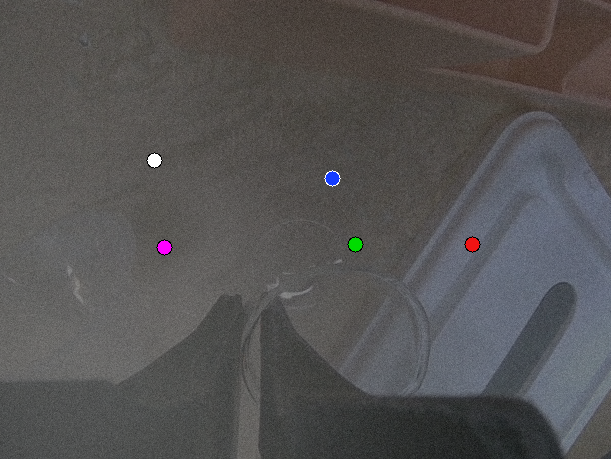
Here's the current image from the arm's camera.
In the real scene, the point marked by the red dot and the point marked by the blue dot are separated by 85 mm, point to point.
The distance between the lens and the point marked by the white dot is 161 mm.
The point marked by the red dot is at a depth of 230 mm.
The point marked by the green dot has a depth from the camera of 215 mm.
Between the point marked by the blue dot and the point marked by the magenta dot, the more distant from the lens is the point marked by the blue dot.
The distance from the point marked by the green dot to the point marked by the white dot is 103 mm.
